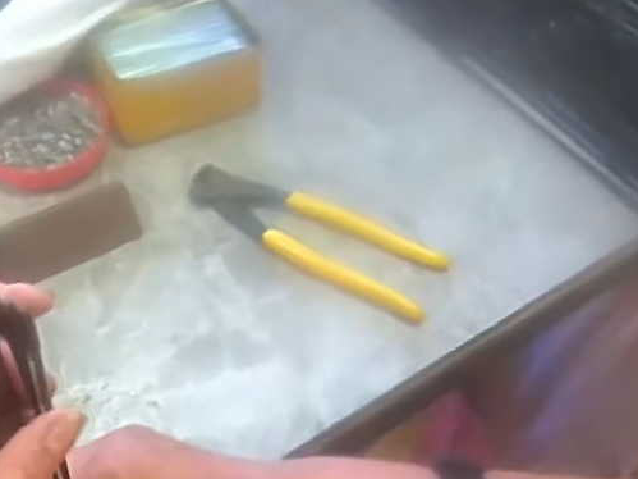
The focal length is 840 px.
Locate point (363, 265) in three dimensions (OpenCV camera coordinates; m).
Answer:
(0.026, 0.015, 0.523)

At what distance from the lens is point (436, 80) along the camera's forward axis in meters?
0.638

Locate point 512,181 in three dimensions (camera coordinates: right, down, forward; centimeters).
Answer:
(12.8, -4.0, 58.0)

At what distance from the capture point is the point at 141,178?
0.544 meters

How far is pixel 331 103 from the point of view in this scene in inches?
24.20

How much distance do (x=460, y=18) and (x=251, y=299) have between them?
341 mm

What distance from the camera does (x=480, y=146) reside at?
0.599m

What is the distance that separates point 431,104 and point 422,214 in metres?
0.103

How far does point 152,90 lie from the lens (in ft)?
1.843

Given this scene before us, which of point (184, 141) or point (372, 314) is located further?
point (184, 141)

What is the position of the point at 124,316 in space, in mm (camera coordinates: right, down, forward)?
(-114, 45, 484)

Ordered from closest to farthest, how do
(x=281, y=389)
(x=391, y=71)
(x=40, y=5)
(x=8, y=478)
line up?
1. (x=8, y=478)
2. (x=281, y=389)
3. (x=40, y=5)
4. (x=391, y=71)

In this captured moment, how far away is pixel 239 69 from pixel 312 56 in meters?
0.083

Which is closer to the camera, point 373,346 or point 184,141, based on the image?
point 373,346

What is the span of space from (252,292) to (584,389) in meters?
0.577

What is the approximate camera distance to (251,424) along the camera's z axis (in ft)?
1.493

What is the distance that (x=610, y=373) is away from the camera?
3.033 feet

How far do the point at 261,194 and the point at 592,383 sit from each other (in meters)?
0.550

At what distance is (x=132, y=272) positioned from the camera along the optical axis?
50.3cm

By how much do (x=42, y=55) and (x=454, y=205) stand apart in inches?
11.46

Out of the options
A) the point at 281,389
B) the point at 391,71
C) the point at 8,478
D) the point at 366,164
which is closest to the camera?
the point at 8,478

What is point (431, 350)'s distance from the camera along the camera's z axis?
0.490 m
